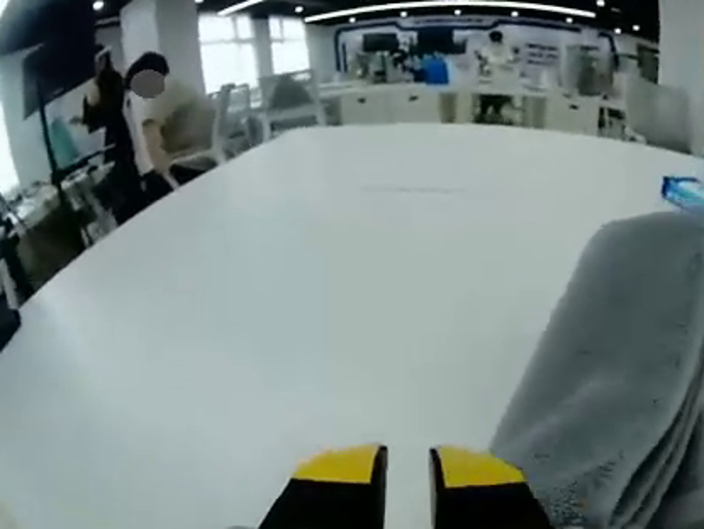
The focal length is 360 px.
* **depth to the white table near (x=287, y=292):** 322 mm.
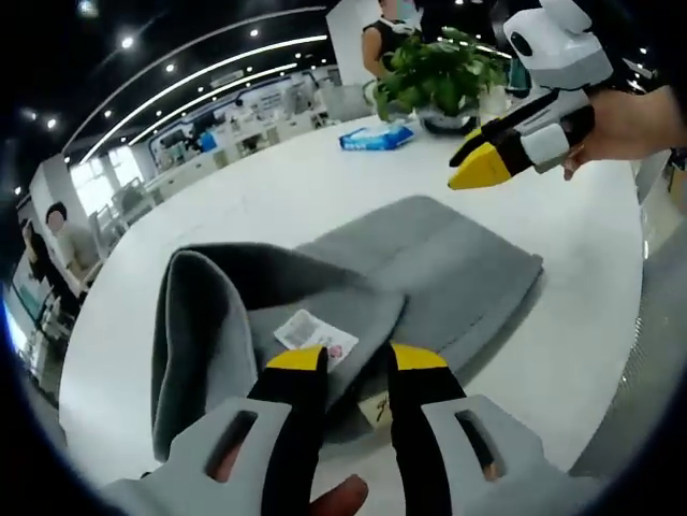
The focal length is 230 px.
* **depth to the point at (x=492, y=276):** 153 mm.
